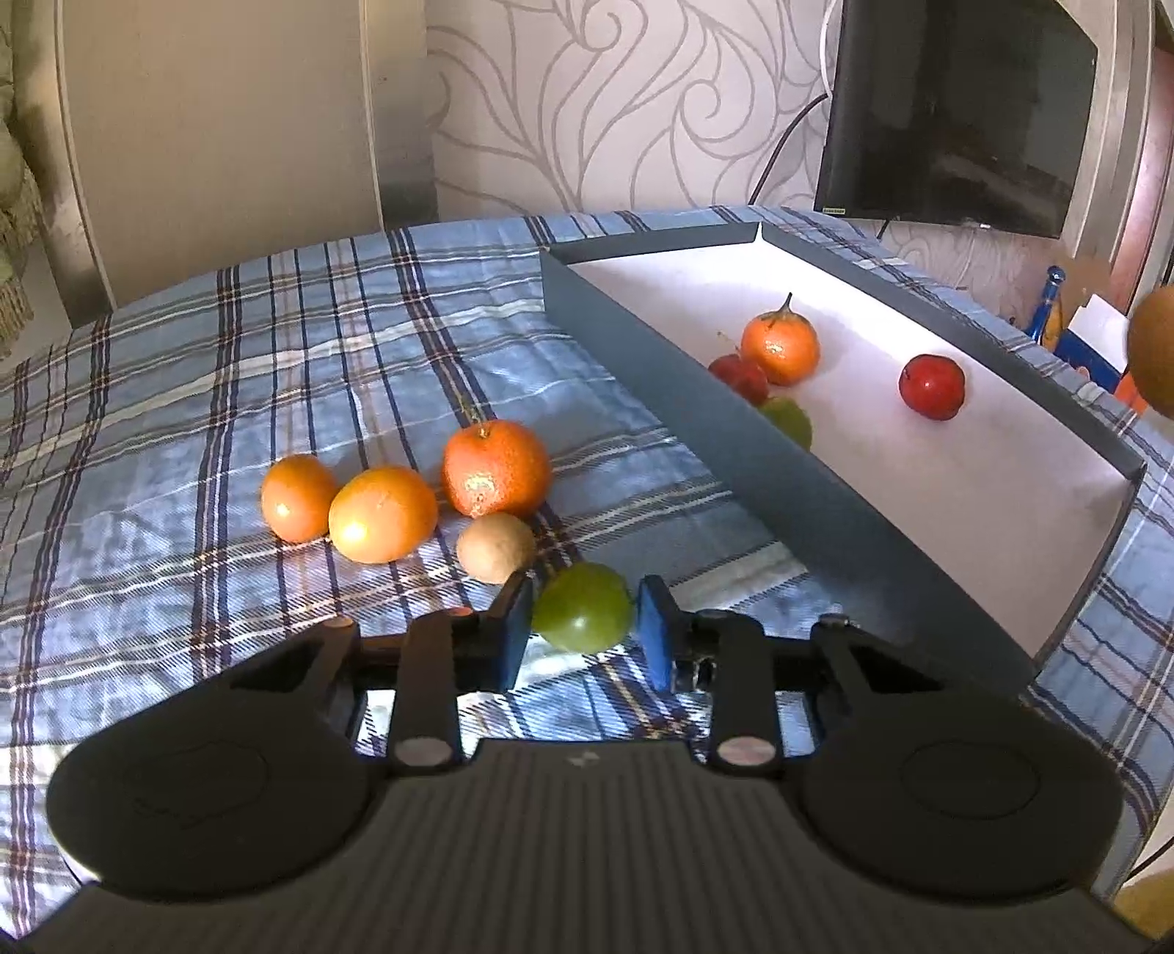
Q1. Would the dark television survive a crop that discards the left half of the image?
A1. yes

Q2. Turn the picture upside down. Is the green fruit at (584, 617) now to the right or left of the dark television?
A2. right

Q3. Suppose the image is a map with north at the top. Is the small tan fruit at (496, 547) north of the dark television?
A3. no

